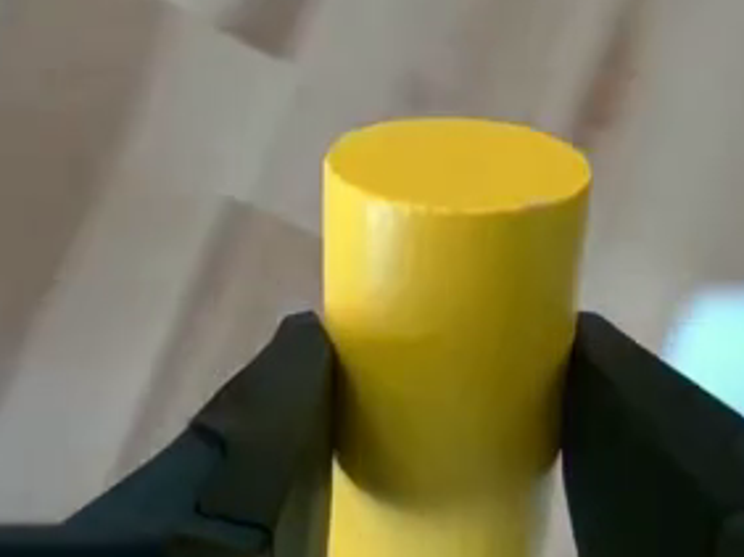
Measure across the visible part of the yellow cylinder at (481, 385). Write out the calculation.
True size: about 2.3 cm
Opposite edges: (341, 385), (558, 385)
Size in the image = 558 - 341 = 217 px
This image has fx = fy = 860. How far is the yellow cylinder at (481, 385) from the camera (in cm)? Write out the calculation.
Distance = focal length * true size / size in the image = 860 * 2.3 / 217 = 9.1 cm
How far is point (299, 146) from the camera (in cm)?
24.8
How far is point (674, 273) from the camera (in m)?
0.296
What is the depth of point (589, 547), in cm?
8.9
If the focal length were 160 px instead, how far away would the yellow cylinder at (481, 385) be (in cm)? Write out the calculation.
Distance = focal length * true size / size in the image = 160 * 2.3 / 217 = 1.7 cm
